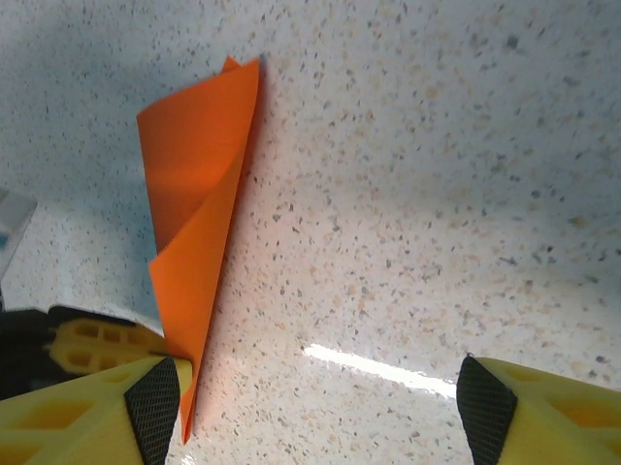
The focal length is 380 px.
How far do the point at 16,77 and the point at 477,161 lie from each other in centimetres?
36.8

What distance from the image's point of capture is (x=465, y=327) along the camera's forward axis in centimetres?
13.4

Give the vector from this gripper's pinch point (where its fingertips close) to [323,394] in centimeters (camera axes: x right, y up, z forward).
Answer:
(0.4, -3.8, 7.9)

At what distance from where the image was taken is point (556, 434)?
2.26 inches

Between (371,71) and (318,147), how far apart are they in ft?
0.117

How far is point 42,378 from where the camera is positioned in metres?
0.144

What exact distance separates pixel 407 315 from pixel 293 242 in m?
0.059

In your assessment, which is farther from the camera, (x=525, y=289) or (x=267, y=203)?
(x=267, y=203)

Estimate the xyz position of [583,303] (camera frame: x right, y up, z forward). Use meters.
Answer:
(0.082, -0.020, 0.114)

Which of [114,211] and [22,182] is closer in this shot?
[114,211]

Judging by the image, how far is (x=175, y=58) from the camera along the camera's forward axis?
0.661 feet

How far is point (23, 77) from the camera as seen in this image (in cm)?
30.3

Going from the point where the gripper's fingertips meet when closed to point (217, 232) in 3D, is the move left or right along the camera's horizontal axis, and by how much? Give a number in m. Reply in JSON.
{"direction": "left", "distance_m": 0.045}

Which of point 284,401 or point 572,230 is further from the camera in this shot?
point 284,401

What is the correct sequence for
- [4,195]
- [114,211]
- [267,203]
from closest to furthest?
1. [4,195]
2. [267,203]
3. [114,211]

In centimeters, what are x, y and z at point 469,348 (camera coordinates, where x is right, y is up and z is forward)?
(5.6, -4.0, 13.4)

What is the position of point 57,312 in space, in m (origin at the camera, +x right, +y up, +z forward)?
(-0.120, -0.036, 0.177)

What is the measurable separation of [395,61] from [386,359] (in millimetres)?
114

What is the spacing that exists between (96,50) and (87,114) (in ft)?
0.137

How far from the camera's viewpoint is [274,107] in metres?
0.169

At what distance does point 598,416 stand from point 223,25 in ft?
0.649

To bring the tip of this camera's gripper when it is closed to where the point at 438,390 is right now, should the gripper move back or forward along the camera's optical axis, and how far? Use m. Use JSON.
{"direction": "forward", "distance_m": 0.049}

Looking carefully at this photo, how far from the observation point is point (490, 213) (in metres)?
0.125

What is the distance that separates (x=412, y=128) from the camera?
0.136 meters

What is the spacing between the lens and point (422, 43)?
5.15 inches

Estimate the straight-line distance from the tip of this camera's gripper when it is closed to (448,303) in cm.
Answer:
6.5

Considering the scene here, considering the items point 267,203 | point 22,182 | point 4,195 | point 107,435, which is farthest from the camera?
point 22,182
